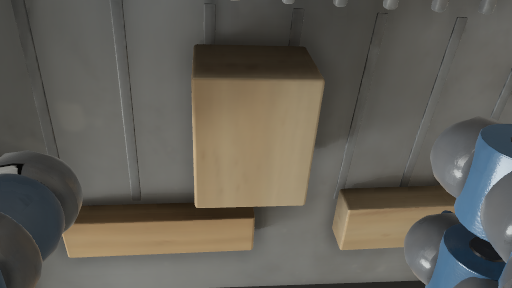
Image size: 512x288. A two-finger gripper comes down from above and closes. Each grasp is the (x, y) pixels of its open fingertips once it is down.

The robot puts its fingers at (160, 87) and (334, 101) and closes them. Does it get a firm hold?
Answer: Yes

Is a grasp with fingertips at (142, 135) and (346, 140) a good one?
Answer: Yes

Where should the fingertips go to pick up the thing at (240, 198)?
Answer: [[161, 116], [331, 115]]

